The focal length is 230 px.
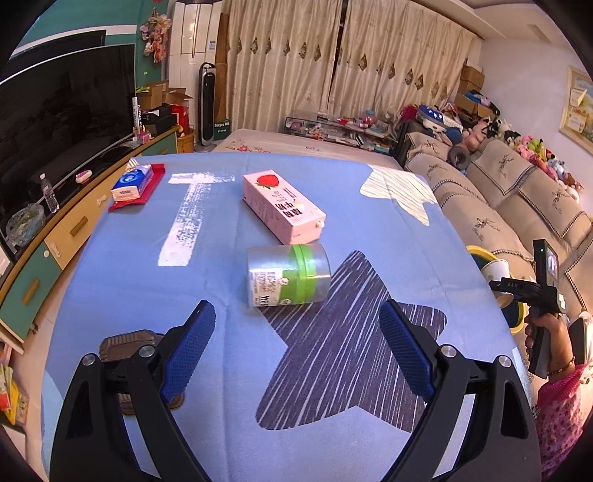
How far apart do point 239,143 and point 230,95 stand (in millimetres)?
926

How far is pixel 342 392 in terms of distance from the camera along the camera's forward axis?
15.1 centimetres

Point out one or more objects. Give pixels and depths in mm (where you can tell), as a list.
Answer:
- paper cup (497, 270)
- bin (478, 254): 399 mm
- pink strawberry carton (283, 207): 252 mm
- blue-covered table (122, 281): 187 mm

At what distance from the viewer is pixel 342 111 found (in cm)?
236.9

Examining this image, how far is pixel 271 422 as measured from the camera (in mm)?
128

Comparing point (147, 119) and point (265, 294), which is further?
point (147, 119)

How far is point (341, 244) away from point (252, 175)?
0.482 feet

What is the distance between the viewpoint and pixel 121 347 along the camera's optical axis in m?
0.119

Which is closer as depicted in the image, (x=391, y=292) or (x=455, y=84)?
(x=391, y=292)

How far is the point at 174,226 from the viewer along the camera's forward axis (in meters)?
0.257

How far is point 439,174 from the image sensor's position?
4.468ft

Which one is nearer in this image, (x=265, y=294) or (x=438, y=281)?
(x=265, y=294)

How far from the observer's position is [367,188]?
0.388 m

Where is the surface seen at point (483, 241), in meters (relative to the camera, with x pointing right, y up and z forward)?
(0.944, 0.014, 0.854)

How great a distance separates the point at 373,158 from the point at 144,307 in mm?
2246

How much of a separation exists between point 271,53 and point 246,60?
0.958 ft

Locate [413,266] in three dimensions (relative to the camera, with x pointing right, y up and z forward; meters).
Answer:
(0.153, -0.029, 0.266)

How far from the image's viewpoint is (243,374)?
15.3 centimetres
